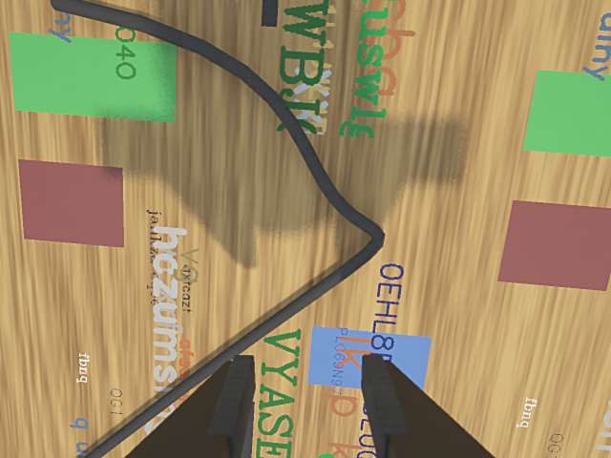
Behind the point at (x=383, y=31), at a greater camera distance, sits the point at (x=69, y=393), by 0.032 m.
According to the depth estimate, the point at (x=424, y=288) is 0.136 m from the camera.
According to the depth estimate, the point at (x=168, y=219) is 0.136 m from the camera.
